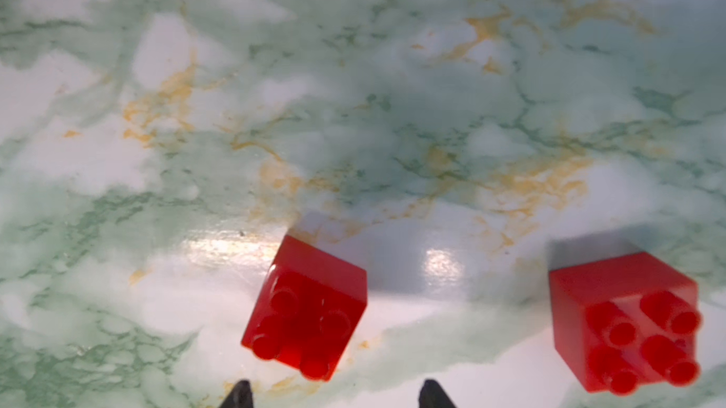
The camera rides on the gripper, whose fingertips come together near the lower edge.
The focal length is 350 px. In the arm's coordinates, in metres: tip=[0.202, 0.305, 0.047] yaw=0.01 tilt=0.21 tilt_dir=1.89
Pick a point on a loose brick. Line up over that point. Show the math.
Loose brick: at (305, 307)
Where the gripper would land: (331, 367)
Error right in the image ≈ -0.009 m
Error up in the image ≈ 0.017 m
Image right, in the arm's axes = (cos(yaw), sin(yaw)) = (cos(0.01), sin(0.01)) = (1.000, 0.010)
Image up, in the arm's axes = (-sin(yaw), cos(yaw)) = (-0.010, 1.000)
Move = error right × image right + error up × image up = -0.009 × (1.000, 0.010) + 0.017 × (-0.010, 1.000) = (-0.009, 0.017) m
New position = tip + move = (0.202, 0.305) + (-0.009, 0.017) = (0.193, 0.322) m
Length of the move = √((-0.009)² + 0.017²) = 0.019 m
Lined up to begin with (within 0.02 m)? 0.019 < 0.02, so yes
